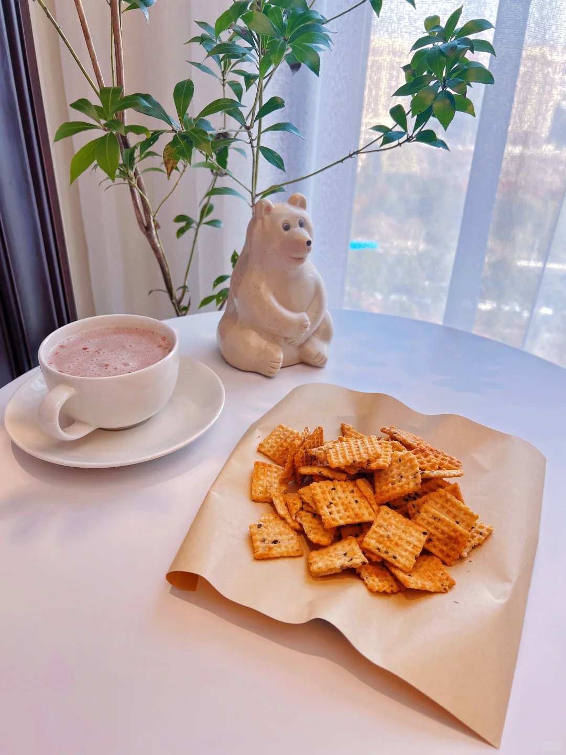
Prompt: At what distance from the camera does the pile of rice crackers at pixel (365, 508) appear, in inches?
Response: About 18.3in from the camera.

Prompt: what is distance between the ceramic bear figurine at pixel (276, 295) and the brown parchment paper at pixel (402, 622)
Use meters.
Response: 0.308m

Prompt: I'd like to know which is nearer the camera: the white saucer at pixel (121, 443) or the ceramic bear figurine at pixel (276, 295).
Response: The closer one is the white saucer.

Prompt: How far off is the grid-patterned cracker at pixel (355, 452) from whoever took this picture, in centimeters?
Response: Somewhere near 48.4cm.

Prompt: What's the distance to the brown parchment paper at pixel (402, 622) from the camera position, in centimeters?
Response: Looks like 40.9cm.

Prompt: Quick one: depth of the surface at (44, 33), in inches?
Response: Depth: 34.2in.

